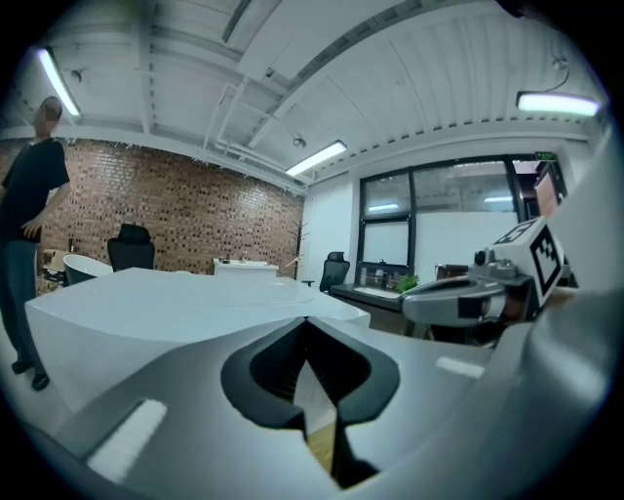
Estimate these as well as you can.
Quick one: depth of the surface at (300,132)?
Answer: ~77.8 in
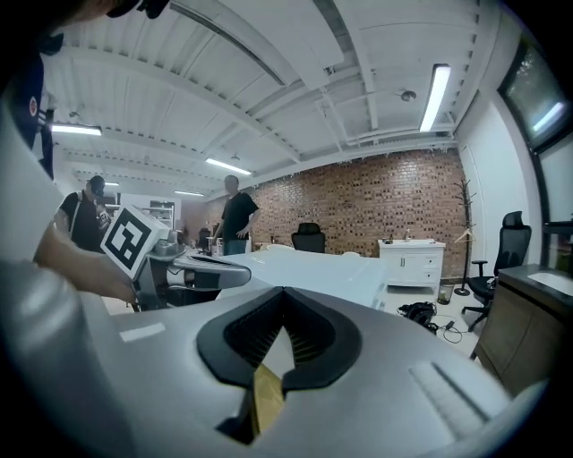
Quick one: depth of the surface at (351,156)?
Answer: ~96.2 in
